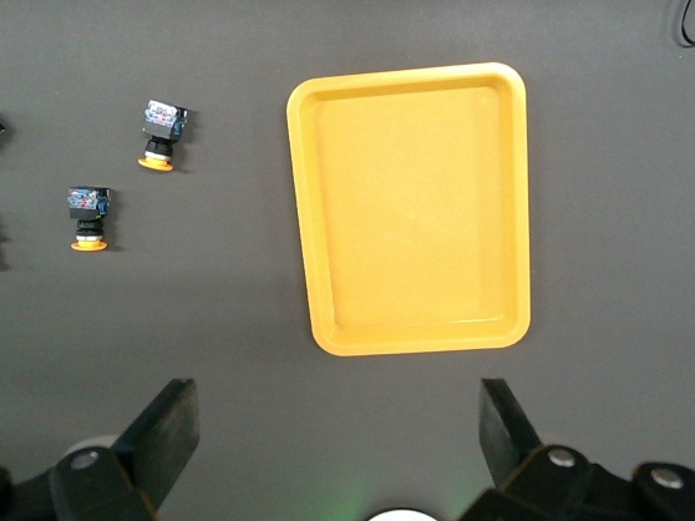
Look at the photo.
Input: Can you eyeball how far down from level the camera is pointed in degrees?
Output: 73
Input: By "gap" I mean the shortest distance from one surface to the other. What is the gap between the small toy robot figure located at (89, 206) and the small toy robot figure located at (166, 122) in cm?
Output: 6.6
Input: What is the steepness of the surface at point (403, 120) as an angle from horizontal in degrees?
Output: 0
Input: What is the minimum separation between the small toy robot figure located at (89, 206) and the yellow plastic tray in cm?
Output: 24.6
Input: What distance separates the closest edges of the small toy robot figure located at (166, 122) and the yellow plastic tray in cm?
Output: 13.3
